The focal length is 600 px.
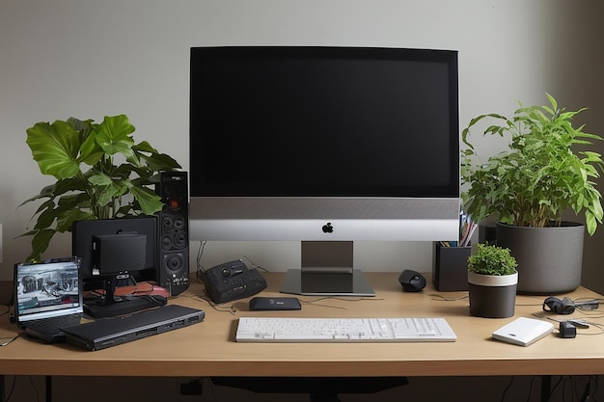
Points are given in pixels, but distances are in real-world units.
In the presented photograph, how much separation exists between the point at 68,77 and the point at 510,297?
147cm

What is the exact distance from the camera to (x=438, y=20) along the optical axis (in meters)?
1.93

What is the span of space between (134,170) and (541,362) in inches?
43.7

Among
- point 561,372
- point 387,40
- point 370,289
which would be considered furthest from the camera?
point 387,40

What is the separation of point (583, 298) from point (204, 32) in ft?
4.49

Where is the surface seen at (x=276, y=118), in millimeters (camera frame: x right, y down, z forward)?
(-68, -222, 1596)

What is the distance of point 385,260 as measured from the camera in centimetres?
201

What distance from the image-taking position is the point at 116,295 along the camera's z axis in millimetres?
1497

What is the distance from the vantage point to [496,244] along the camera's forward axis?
1.67 meters

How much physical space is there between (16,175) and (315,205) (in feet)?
3.34

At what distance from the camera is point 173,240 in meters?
1.63

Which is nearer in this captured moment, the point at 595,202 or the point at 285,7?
the point at 595,202

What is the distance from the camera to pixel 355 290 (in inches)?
63.4

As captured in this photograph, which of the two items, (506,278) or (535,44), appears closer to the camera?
(506,278)

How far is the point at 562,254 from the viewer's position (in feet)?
5.24

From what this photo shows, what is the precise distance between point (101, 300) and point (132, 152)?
0.38m

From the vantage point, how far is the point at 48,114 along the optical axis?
1913 mm

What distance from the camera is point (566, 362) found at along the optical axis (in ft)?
3.66

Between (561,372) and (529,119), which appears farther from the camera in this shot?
(529,119)

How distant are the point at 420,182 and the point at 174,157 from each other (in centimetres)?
81

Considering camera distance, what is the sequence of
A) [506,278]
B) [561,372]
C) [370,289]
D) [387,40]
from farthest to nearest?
[387,40] > [370,289] > [506,278] > [561,372]

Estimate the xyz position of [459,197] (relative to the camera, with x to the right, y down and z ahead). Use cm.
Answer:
(44, -1, 167)

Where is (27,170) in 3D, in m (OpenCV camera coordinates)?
(-0.88, -0.10, 1.93)
